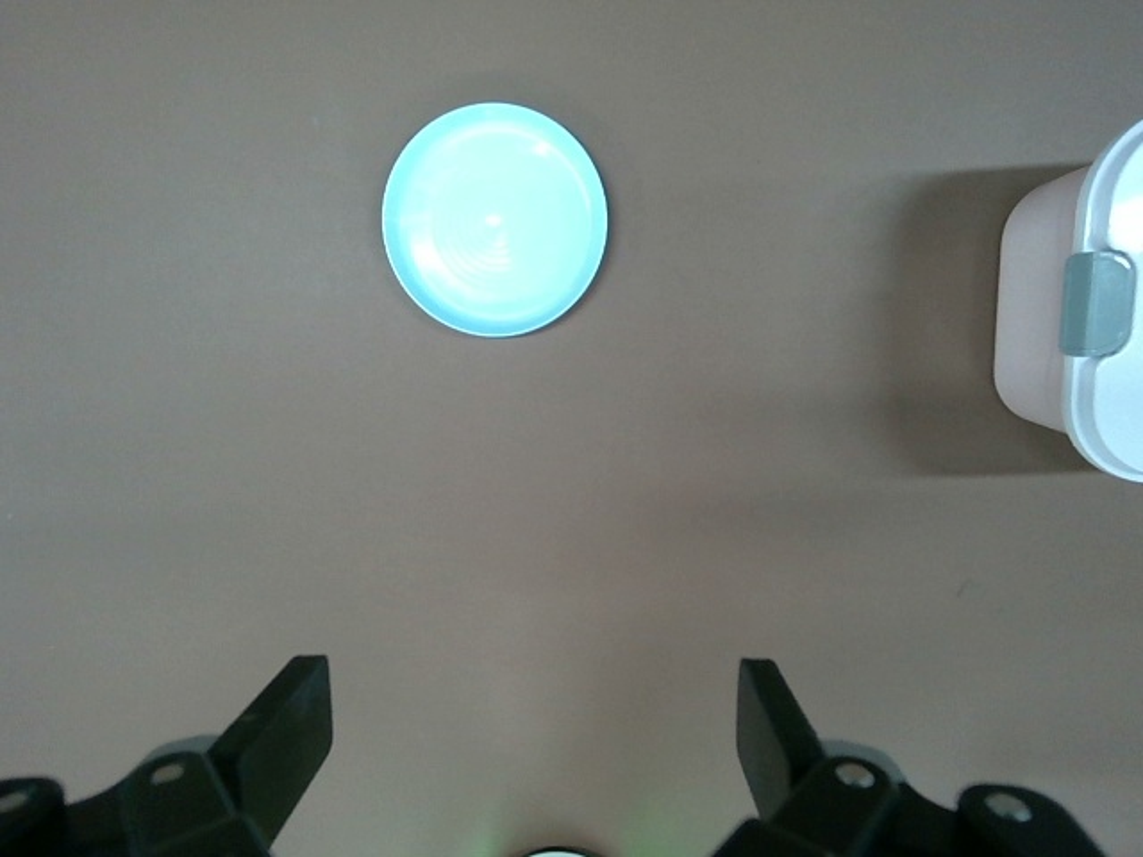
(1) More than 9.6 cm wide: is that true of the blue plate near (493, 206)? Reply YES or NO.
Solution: YES.
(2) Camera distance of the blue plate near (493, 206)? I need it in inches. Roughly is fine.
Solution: 23
